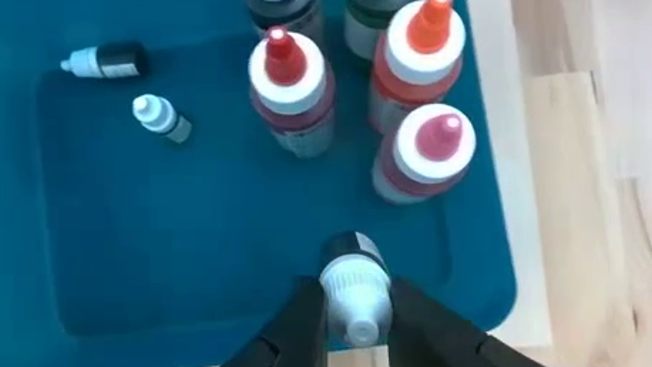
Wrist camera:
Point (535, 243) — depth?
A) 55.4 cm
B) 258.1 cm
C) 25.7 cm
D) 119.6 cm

C)

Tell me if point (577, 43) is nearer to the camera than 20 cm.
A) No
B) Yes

A)

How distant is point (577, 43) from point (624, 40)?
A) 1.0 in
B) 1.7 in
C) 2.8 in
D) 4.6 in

A)

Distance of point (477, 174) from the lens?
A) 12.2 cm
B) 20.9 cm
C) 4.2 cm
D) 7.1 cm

B)

